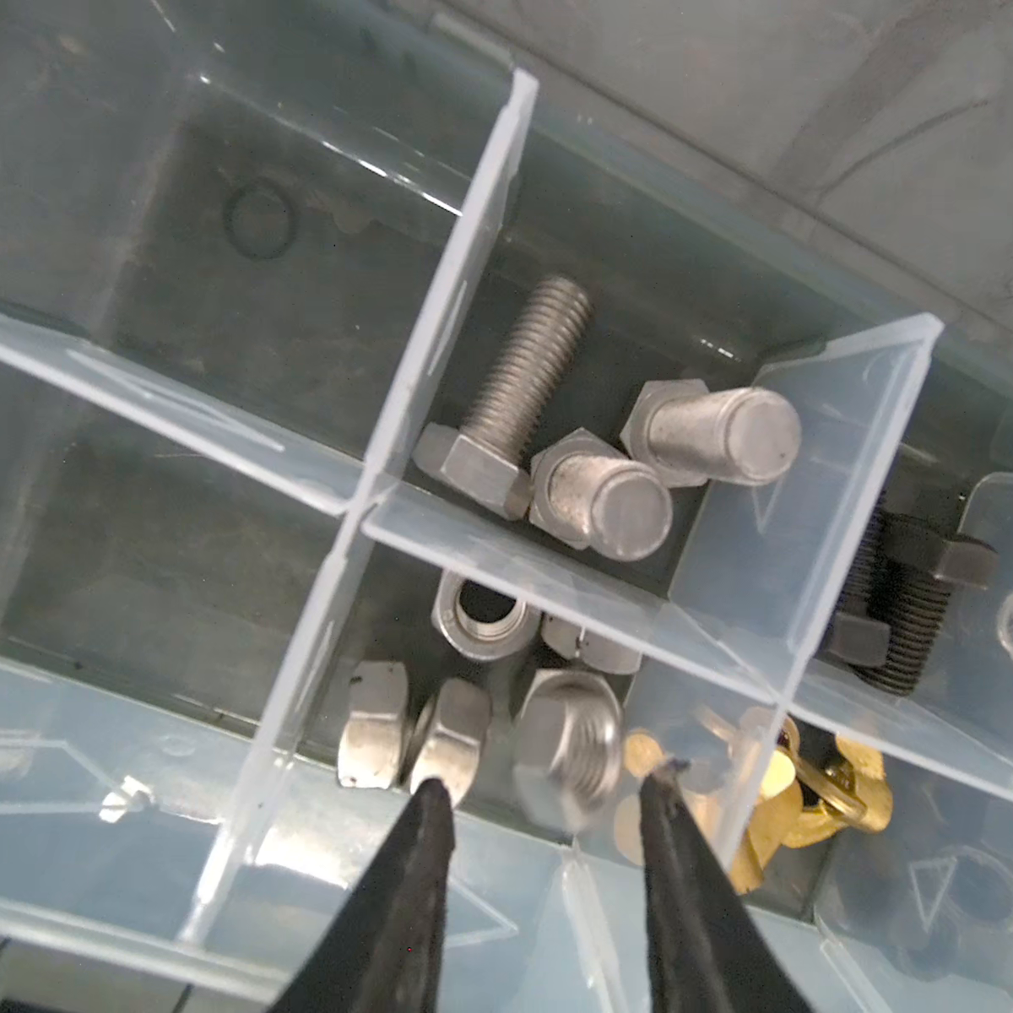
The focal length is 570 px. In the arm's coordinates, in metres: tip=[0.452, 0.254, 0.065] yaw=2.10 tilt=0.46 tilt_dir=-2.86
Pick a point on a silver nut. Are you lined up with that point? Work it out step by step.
Silver nut: at (484, 638)
Going straight down, the gripper lands at: (513, 708)
Gap right in the image ≈ -0.007 m
Gap up in the image ≈ 0.018 m
Image right, in the arm's axes = (cos(yaw), sin(yaw)) = (cos(2.10), sin(2.10)) = (-0.505, 0.863)
Image up, in the arm's axes = (-sin(yaw), cos(yaw)) = (-0.863, -0.505)
Move = gap right × image right + gap up × image up = -0.007 × (-0.505, 0.863) + 0.018 × (-0.863, -0.505) = (-0.012, -0.015) m
New position = tip + move = (0.452, 0.254) + (-0.012, -0.015) = (0.440, 0.239) m
Distance to move = √((-0.012)² + (-0.015)²) = 0.019 m
Lined up (within 0.02 m)? 0.019 < 0.02, so yes
